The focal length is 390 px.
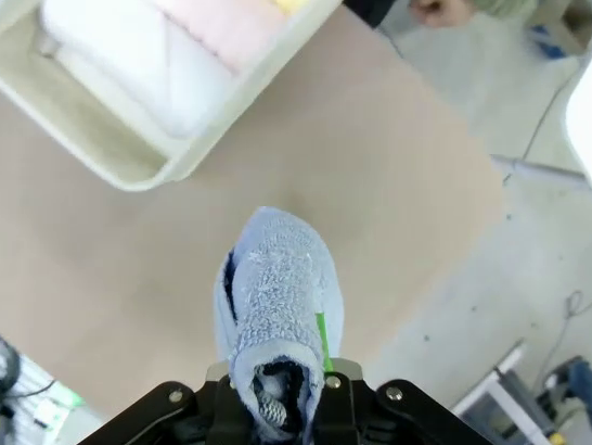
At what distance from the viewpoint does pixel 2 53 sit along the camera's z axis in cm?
25.3

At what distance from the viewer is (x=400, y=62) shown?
1.327 feet

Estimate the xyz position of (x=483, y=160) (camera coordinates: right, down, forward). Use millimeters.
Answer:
(230, -77, 444)

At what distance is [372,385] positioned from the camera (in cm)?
158.6

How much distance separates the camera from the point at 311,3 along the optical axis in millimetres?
249

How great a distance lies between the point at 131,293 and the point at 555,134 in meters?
1.727

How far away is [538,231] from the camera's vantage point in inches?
60.03

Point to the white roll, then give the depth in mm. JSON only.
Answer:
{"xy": [137, 54], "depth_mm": 291}

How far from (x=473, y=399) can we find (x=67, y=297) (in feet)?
6.088

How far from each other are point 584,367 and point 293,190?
87.25 inches

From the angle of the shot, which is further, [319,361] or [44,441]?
[44,441]

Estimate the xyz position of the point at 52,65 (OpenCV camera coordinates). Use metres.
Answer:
(-0.258, -0.171, 0.342)

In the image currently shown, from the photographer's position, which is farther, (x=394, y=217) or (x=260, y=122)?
(x=394, y=217)

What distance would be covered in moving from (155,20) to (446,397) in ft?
6.241

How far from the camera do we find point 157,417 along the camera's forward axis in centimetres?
8.8

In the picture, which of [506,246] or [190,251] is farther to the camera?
[506,246]

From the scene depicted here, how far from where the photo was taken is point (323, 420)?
0.285ft

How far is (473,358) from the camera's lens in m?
1.634
